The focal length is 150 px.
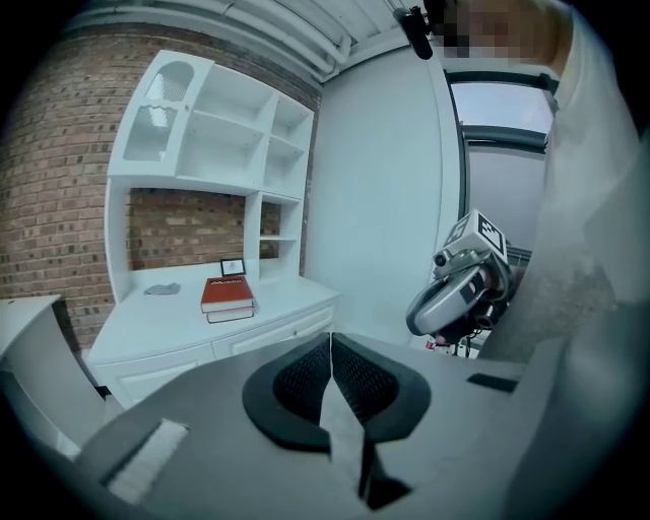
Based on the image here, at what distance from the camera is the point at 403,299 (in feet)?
2.891

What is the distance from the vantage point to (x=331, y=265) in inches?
47.70

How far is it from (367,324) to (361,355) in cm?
110.7

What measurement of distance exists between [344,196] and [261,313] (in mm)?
944

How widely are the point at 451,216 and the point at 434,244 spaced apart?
0.177m

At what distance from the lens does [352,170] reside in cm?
103.1

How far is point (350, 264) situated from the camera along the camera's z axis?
110.1 cm

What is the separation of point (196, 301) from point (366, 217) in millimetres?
1046

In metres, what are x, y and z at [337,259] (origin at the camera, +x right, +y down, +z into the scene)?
(0.083, 0.026, 1.173)

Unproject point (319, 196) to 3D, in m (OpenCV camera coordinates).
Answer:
(-0.062, -0.503, 1.242)

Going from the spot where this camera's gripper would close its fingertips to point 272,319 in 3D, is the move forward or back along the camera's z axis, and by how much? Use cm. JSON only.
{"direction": "forward", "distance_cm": 40.8}

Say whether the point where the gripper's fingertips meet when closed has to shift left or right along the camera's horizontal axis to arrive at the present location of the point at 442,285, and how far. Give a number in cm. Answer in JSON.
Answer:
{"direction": "right", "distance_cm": 15.3}

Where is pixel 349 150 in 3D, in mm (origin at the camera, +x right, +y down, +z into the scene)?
(175, -804, 1030)

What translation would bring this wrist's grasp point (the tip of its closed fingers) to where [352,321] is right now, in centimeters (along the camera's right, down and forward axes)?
(19.2, 45.0, 100.8)

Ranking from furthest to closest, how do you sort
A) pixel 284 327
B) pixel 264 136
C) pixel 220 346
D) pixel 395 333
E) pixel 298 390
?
1. pixel 395 333
2. pixel 264 136
3. pixel 284 327
4. pixel 220 346
5. pixel 298 390

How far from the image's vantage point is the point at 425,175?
744 mm

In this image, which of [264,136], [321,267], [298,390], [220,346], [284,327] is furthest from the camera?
[321,267]

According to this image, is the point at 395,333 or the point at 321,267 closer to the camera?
the point at 395,333

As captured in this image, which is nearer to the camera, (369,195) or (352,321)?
(369,195)

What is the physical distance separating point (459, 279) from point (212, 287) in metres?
0.689

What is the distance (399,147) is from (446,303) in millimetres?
1061

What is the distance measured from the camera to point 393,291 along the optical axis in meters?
0.920

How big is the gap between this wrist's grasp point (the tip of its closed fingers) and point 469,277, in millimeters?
153

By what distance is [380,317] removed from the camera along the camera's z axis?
982 millimetres

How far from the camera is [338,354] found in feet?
0.308

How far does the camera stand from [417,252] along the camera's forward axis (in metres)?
0.816

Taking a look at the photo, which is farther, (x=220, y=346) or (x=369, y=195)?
(x=369, y=195)
